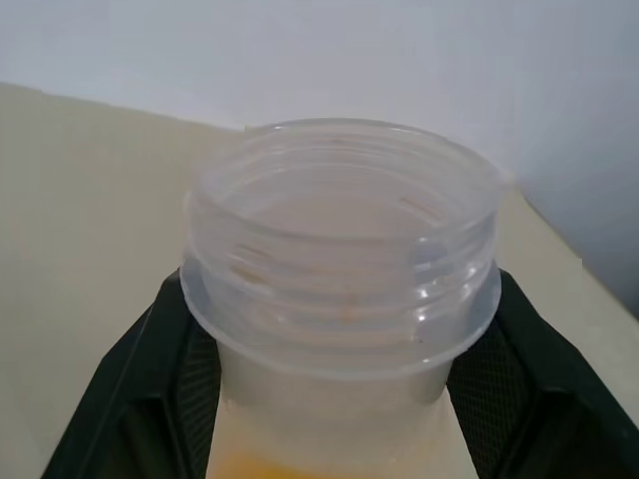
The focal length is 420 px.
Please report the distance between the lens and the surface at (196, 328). 6.5 cm
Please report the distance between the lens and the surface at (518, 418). 6.3 cm
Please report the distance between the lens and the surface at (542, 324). 6.7 cm
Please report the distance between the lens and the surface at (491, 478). 6.8 cm
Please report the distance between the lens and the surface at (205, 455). 7.1 cm
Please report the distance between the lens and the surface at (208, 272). 6.9 cm
